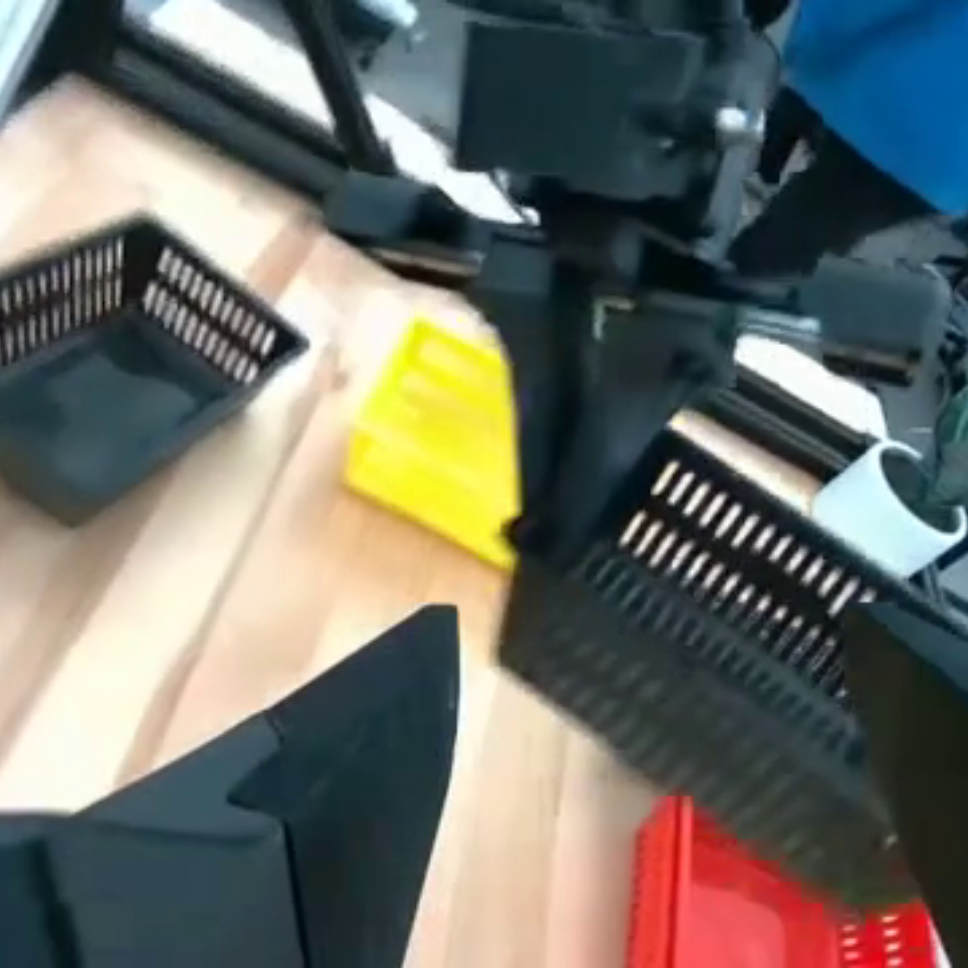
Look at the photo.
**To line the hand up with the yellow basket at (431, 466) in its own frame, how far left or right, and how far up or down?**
8.1 cm to the left and 9.2 cm down.

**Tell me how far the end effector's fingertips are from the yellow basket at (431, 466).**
Approximately 35.4 cm.

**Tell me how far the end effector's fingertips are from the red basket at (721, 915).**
Approximately 38.3 cm.

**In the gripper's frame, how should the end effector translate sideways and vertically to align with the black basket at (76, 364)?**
25.8 cm to the left and 3.8 cm down.

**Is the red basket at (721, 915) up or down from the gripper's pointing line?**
Down.

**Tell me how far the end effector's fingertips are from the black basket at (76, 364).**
Approximately 42.5 cm.

